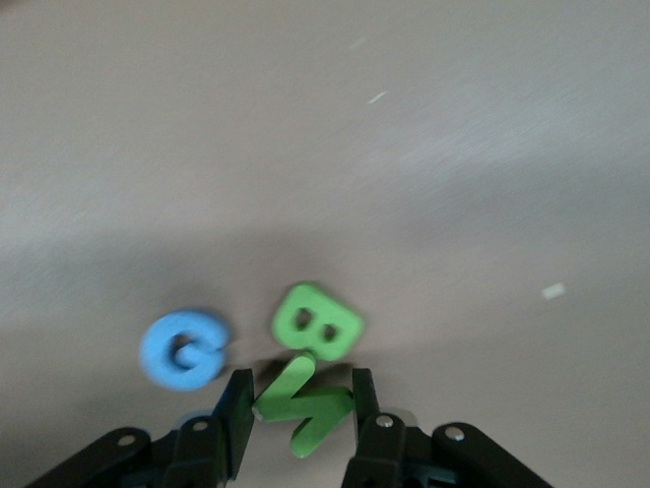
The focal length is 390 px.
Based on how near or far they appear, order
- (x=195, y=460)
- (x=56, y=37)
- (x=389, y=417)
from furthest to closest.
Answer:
1. (x=56, y=37)
2. (x=389, y=417)
3. (x=195, y=460)

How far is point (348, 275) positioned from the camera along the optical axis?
161mm

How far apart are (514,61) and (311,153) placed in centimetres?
9.0

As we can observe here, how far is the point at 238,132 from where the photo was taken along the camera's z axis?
0.512 ft

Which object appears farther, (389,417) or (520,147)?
(520,147)

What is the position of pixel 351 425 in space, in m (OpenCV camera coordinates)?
(0.010, 0.076, 0.165)

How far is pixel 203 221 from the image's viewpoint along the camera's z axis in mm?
158

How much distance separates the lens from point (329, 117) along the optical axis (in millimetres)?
156

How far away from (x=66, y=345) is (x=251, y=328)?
0.077 m

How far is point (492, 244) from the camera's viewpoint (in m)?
0.162

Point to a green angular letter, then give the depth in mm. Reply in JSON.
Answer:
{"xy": [305, 409], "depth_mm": 152}

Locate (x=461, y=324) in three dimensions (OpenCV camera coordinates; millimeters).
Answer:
(56, 33, 164)

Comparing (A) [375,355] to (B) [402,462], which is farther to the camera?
(A) [375,355]

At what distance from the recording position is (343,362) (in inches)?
6.44

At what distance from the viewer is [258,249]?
159mm

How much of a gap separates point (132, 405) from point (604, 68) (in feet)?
0.781

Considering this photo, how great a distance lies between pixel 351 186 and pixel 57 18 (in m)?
0.132

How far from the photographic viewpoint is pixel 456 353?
16.4 centimetres
